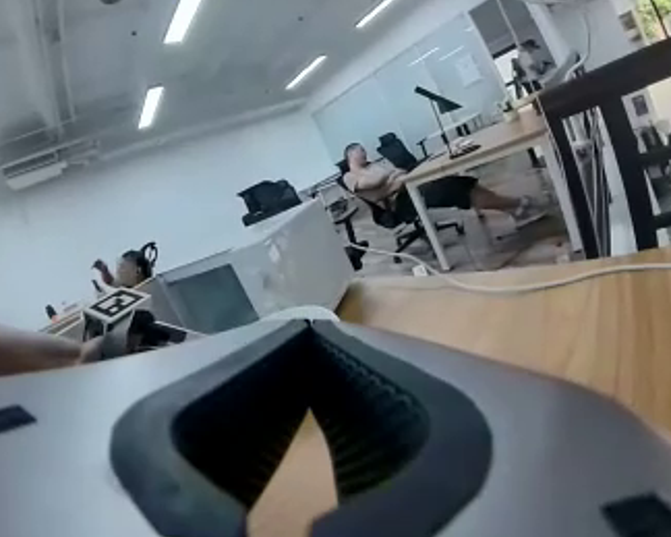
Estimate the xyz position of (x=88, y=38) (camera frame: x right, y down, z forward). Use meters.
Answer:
(-2.858, -2.415, 2.275)

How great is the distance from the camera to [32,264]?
3.75 metres

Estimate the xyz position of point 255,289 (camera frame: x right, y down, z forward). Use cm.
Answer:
(-16.2, 4.6, 64.4)

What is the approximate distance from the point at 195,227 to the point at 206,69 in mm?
2825

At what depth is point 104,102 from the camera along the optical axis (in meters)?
3.75

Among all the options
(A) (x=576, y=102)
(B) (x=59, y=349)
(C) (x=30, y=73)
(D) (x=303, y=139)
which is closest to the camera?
(B) (x=59, y=349)

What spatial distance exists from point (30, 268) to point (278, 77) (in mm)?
5508

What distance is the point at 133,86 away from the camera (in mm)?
3733

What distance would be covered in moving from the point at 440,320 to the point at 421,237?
2.39m

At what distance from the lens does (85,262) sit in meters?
4.24

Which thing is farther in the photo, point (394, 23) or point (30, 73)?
point (394, 23)

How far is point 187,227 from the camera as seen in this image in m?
5.06

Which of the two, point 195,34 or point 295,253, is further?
point 195,34

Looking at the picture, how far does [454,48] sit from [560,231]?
406.9 cm

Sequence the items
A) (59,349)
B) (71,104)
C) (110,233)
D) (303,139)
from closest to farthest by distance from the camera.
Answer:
(59,349) < (71,104) < (110,233) < (303,139)

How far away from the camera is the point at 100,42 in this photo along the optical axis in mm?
2454

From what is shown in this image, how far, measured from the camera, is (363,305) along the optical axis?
74.4 cm

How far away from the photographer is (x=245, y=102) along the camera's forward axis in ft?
16.99

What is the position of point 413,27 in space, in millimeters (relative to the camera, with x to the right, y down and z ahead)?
(1455, -4053, 4297)

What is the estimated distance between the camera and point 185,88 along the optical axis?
461.9 centimetres

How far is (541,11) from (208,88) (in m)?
5.86

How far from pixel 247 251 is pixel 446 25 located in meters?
5.55

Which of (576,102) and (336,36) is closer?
(576,102)
